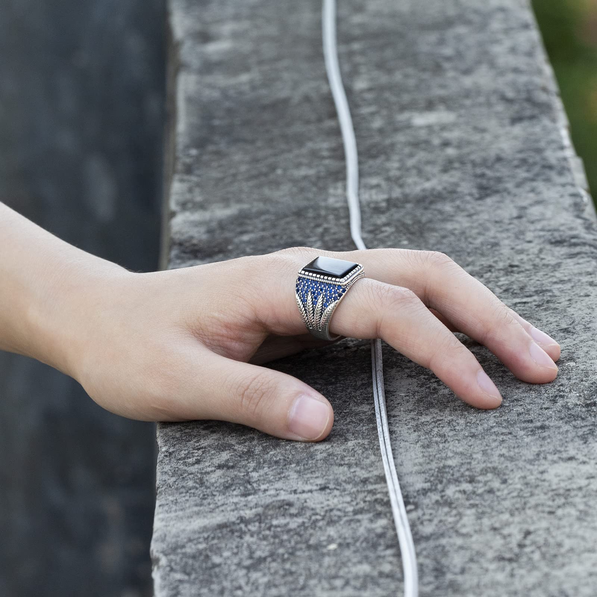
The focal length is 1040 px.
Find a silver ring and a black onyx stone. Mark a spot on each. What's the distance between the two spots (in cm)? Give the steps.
Silver ring: at (324, 291), depth ≈ 34.9 cm
Black onyx stone: at (330, 267), depth ≈ 35.6 cm
Offset across the image ≈ 0.9 cm
Depth offset = 35.6 - 34.9 = 0.7 cm
Distance = √(offset across the image² + depth offset²) = √(0.9² + 0.7²) = 1.1 cm
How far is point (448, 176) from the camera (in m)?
0.471
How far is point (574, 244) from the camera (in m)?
0.418
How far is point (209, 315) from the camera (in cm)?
35.6
